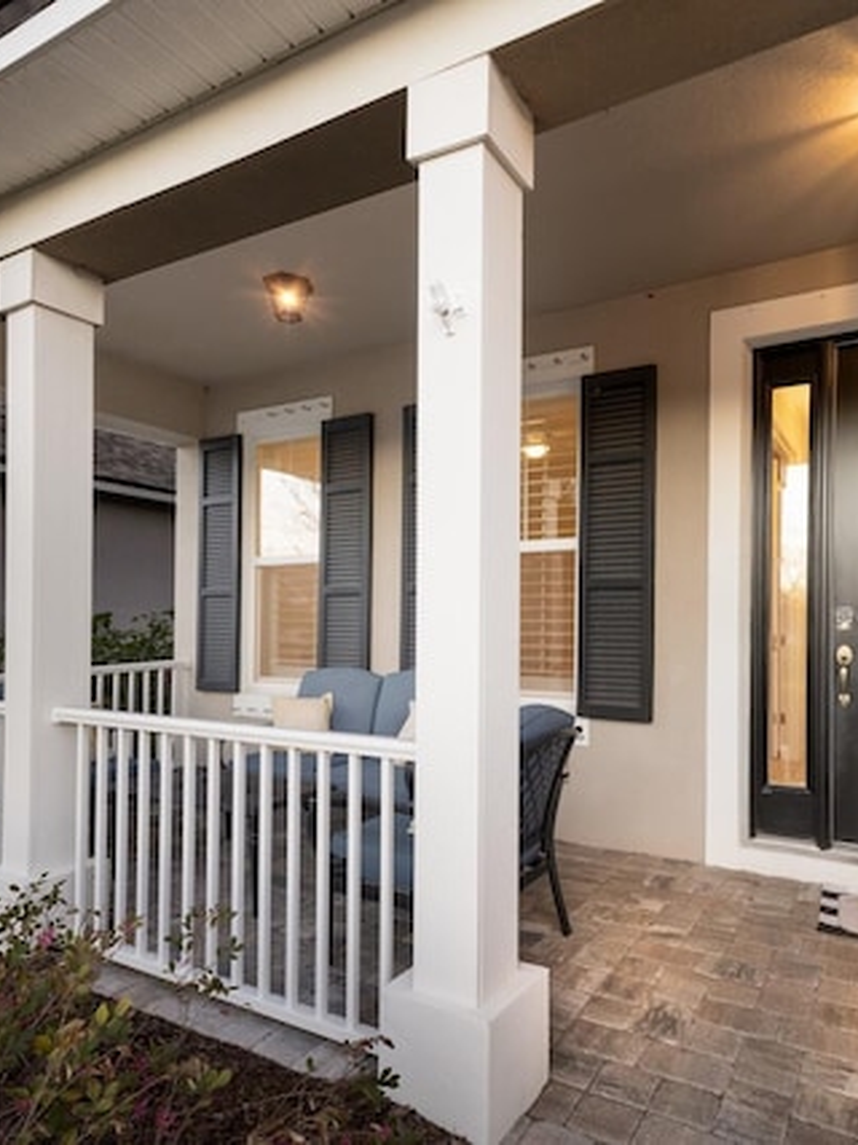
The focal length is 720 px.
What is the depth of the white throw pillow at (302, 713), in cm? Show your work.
Edges: (271, 713), (331, 713)
Physical span ≈ 31.3 cm
Span in the image = 331 - 271 = 60 px
Distance = focal length · physical span / span in the image = 720 · 31.3 / 60 = 375.6 cm
